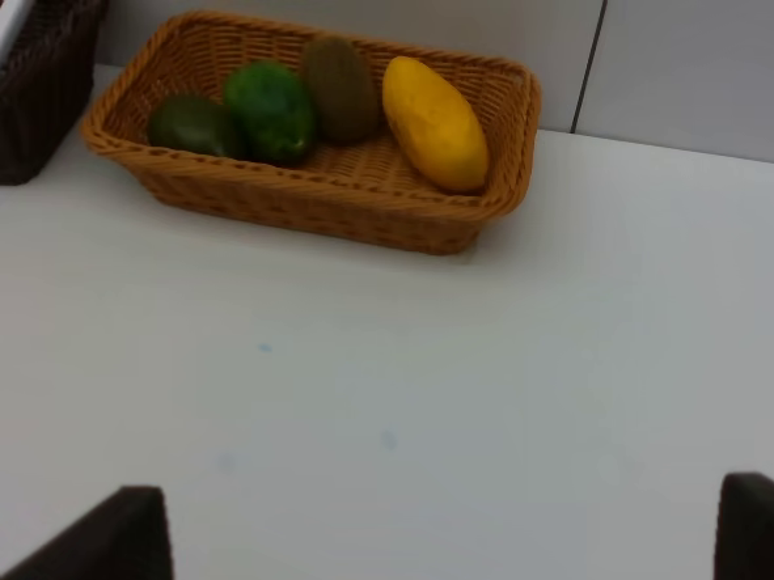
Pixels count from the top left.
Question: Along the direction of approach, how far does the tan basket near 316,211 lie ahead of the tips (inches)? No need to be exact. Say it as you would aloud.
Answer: seventeen inches

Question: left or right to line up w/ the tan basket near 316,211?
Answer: left

